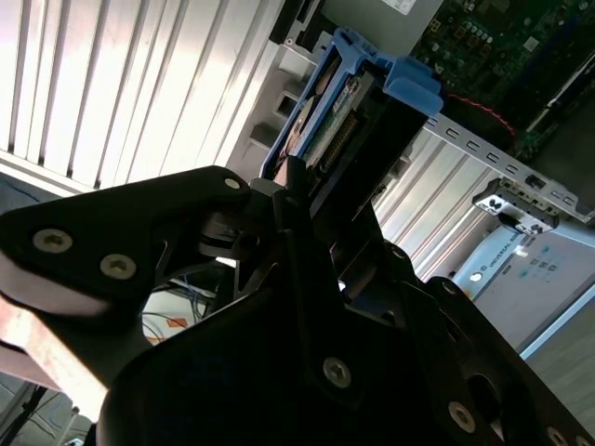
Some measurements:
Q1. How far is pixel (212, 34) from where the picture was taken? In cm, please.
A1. Maybe 42.3 centimeters.

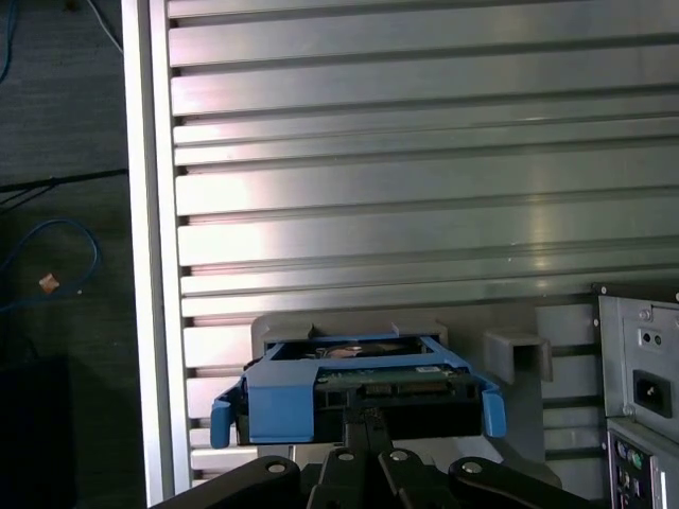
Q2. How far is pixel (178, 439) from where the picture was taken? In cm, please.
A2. Maybe 32.6 centimeters.

